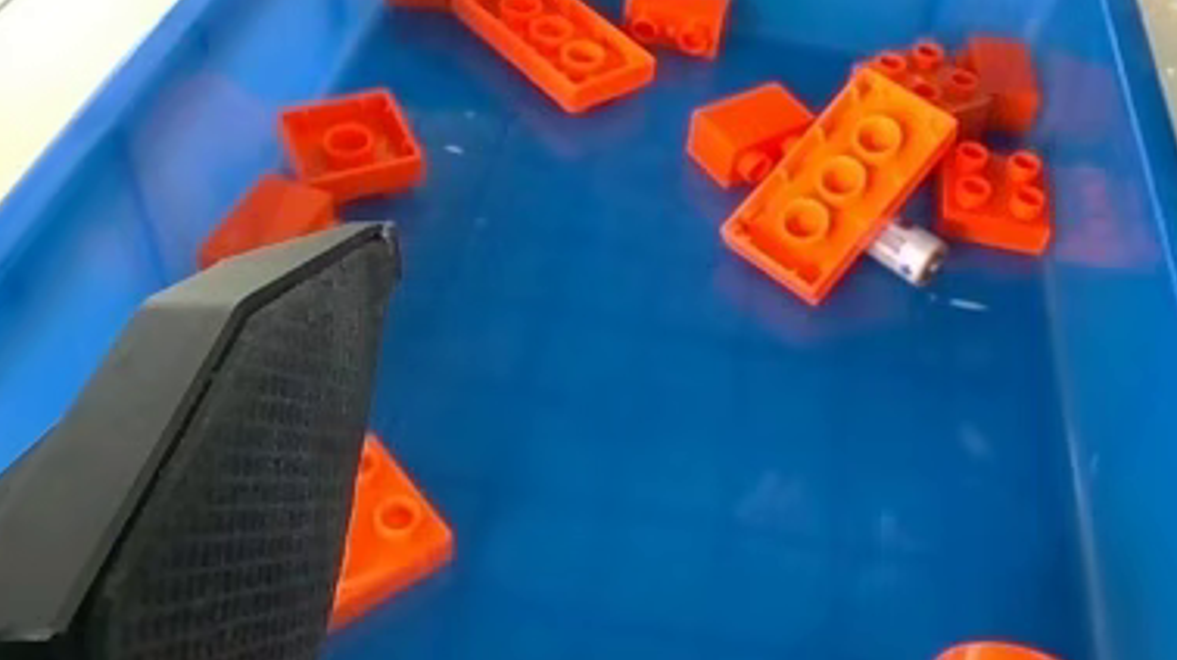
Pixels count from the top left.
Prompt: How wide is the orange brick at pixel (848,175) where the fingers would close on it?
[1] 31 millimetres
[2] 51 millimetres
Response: [1]

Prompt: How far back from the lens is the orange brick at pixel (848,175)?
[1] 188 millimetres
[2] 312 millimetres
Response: [2]

